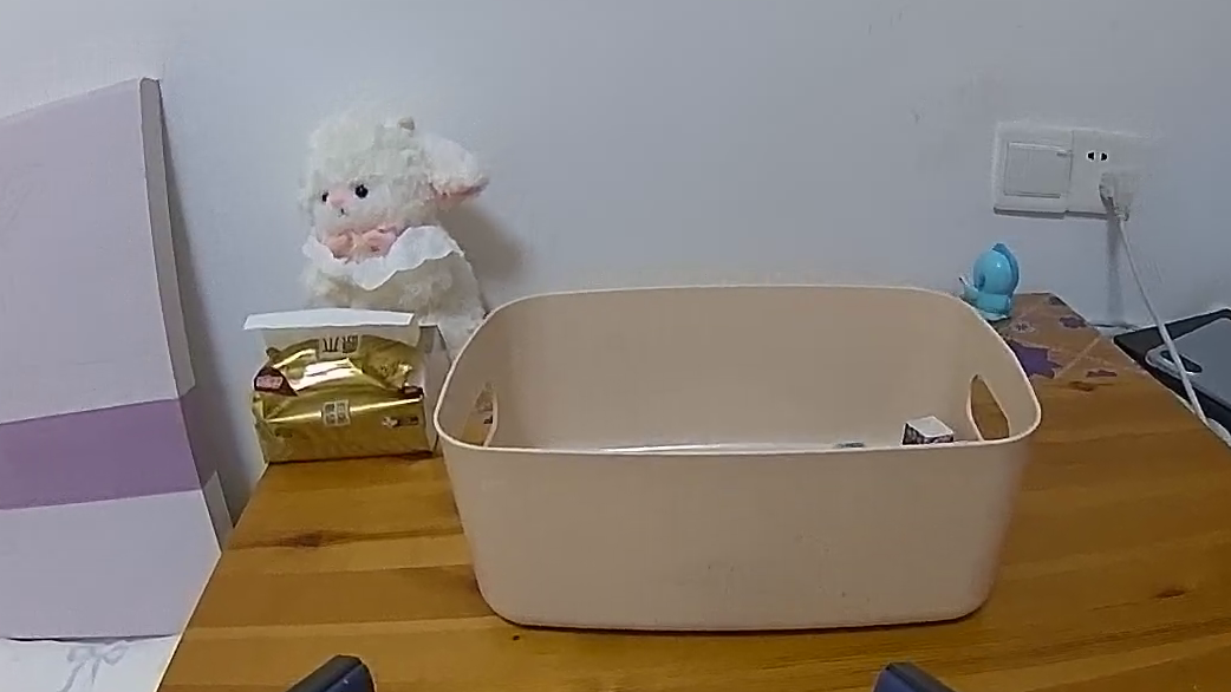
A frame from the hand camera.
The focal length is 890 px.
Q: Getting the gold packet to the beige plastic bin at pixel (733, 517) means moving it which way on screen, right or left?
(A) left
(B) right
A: (B)
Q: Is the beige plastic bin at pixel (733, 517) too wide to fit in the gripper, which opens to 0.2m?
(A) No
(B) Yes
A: (B)
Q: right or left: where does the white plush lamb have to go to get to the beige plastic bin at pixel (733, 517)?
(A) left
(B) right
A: (B)
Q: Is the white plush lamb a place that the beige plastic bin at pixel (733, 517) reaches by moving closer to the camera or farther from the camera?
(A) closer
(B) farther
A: (B)
